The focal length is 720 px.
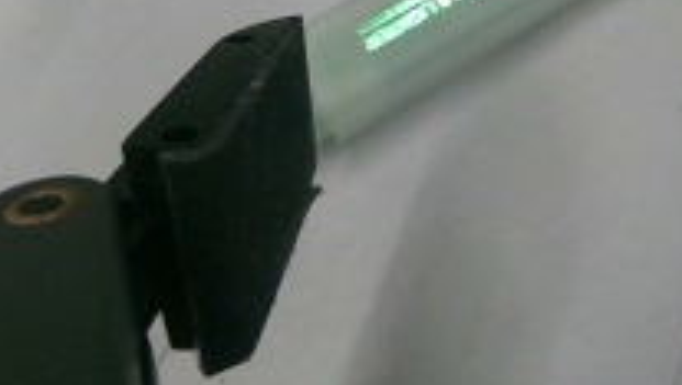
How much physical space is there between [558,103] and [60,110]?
10.9 centimetres

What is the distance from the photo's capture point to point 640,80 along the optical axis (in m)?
0.145

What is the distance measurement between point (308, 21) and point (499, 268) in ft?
0.231

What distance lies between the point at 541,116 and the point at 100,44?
0.101 m

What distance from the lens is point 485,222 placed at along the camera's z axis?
0.472ft

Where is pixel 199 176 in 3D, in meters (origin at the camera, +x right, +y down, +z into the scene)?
(-0.014, -0.002, 0.076)

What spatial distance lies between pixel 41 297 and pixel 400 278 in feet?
0.282

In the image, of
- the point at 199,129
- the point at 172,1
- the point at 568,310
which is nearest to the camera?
the point at 199,129

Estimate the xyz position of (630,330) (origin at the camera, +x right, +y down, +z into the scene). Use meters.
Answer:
(0.056, 0.027, 0.133)

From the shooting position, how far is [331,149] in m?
0.155

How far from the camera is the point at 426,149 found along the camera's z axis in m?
0.151

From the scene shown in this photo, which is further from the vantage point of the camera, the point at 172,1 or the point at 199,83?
the point at 172,1

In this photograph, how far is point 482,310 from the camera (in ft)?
0.458

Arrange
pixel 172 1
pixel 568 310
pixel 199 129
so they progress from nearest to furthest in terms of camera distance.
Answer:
pixel 199 129
pixel 568 310
pixel 172 1

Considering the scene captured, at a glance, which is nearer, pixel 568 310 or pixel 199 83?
pixel 199 83

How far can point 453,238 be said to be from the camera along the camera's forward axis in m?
0.145

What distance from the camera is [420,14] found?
0.143 metres

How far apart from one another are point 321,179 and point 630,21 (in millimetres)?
76

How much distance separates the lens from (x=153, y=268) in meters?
0.081

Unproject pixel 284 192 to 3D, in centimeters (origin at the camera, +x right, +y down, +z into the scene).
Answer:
(-0.7, 0.0, 9.4)

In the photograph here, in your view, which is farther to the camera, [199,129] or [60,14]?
[60,14]

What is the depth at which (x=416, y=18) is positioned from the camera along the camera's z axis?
143 mm

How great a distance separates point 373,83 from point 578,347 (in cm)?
6.5
